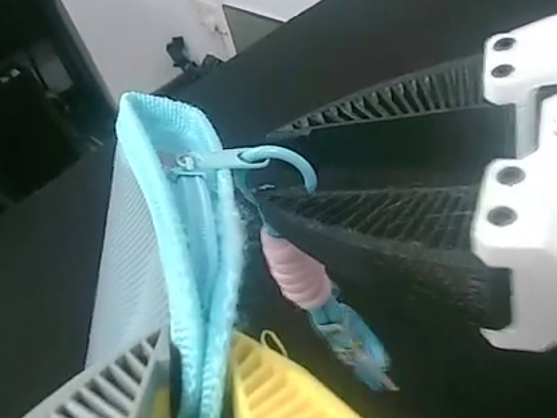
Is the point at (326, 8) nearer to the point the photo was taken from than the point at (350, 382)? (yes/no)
no
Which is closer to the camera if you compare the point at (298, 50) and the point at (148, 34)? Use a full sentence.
Measured from the camera, the closer of the point at (298, 50) and the point at (148, 34) is the point at (298, 50).
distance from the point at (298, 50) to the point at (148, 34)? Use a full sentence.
The distance from the point at (298, 50) to the point at (148, 34) is 47.1 inches.
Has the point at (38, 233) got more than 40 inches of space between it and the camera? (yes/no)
no
